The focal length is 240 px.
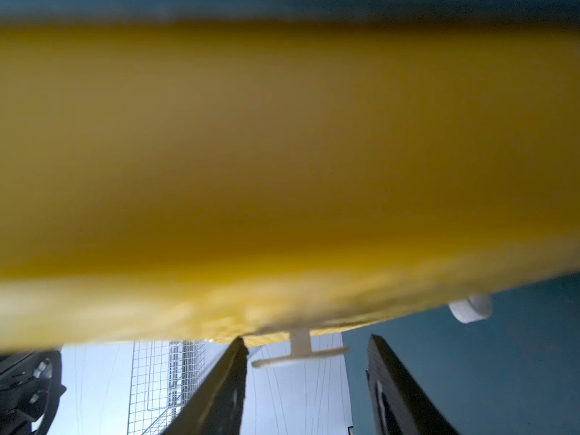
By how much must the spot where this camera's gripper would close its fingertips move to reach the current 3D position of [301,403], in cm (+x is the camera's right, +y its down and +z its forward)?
(2.5, 37.6, 50.6)

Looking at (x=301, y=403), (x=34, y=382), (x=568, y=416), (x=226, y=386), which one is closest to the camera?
(x=226, y=386)

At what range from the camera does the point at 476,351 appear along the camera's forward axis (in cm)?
15.1

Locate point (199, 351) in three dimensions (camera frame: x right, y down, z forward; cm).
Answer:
(-22.2, 31.1, 61.9)

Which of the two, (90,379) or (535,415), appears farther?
(90,379)

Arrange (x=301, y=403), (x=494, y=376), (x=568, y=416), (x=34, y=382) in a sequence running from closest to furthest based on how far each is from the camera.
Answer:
(x=568, y=416), (x=494, y=376), (x=34, y=382), (x=301, y=403)

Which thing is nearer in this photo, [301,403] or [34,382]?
[34,382]

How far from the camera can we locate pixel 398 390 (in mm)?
68

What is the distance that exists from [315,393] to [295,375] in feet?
0.209

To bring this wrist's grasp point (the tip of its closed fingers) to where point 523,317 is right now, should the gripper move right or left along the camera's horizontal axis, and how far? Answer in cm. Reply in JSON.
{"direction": "right", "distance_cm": 11.2}

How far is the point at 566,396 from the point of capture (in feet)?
0.333

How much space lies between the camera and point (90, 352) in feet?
2.055

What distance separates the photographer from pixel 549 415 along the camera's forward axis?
109 mm

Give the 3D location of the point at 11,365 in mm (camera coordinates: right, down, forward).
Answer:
(-248, 122, 230)

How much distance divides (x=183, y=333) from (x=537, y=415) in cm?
16.9

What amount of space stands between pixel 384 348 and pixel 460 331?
119 mm

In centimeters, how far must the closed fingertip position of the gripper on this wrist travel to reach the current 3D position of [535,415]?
12.5

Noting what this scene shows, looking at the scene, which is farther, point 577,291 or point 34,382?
point 34,382

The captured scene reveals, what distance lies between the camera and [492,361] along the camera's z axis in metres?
0.139

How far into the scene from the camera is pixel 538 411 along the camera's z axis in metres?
0.114

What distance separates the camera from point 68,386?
23.89 inches

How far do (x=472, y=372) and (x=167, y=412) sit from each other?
0.658 meters

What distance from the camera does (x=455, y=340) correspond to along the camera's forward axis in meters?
0.170

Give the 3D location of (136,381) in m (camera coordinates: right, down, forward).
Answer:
(-0.360, 0.361, 0.595)

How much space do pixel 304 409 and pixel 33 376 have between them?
538 mm

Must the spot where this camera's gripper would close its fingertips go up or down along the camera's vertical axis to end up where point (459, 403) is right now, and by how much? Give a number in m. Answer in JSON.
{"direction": "down", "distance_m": 0.073}

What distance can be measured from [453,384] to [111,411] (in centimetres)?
75.1
